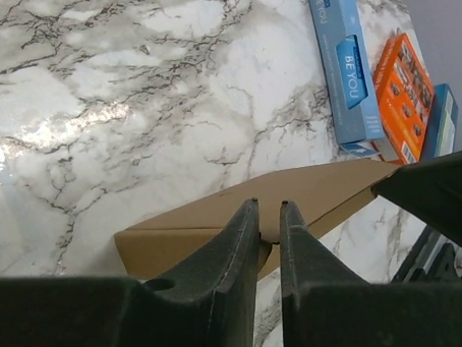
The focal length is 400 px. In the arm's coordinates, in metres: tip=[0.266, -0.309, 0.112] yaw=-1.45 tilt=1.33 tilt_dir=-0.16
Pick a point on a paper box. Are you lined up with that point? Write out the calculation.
Paper box: at (330, 191)
Spot straight below the gripper: (189, 226)
Offset right in the image ≈ 0.063 m
Offset up in the image ≈ 0.022 m
Image right, in the arm's axes = (cos(yaw), sin(yaw)) = (cos(-1.45), sin(-1.45)) = (0.121, -0.993)
Image up, in the arm's axes = (-sin(yaw), cos(yaw)) = (0.993, 0.121)
Move = offset right * image right + offset up * image up = 0.063 * (0.121, -0.993) + 0.022 * (0.993, 0.121) = (0.029, -0.060) m
Target = tip + move = (0.266, -0.309) + (0.029, -0.060) = (0.295, -0.369) m
Distance to move = sqrt(0.029^2 + (-0.060)^2) = 0.067 m
Lined up (within 0.02 m)? 0.067 >= 0.02, so no
